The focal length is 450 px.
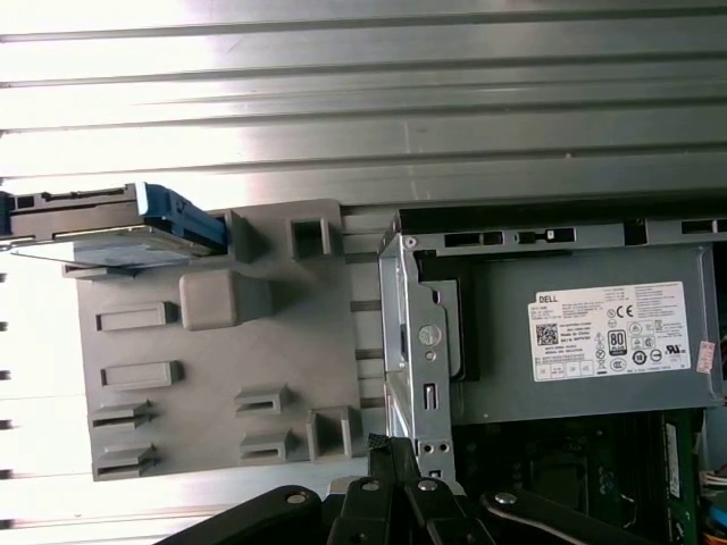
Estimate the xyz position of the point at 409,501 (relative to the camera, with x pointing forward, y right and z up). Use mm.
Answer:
(105, 11, -53)

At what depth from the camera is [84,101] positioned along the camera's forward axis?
36.9 centimetres

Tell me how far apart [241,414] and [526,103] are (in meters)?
0.34

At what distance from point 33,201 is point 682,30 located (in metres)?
0.49

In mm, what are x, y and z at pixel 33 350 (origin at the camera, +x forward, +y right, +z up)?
(362, -269, -59)

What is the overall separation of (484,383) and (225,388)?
22.6 centimetres

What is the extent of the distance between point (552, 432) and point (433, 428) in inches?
7.86

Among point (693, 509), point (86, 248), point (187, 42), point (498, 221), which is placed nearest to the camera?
point (498, 221)

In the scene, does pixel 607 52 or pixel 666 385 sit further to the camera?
pixel 607 52

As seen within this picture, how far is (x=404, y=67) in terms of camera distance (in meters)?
0.38

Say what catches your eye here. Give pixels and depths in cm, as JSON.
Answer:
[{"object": "disk", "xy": [114, 221], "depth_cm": 21.3}]

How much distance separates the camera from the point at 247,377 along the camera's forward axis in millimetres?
359

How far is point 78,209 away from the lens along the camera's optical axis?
213mm

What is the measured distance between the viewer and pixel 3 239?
0.21 meters

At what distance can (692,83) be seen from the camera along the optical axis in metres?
0.38

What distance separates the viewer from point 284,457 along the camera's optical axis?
0.34 metres

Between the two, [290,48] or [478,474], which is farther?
[290,48]

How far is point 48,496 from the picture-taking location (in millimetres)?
358
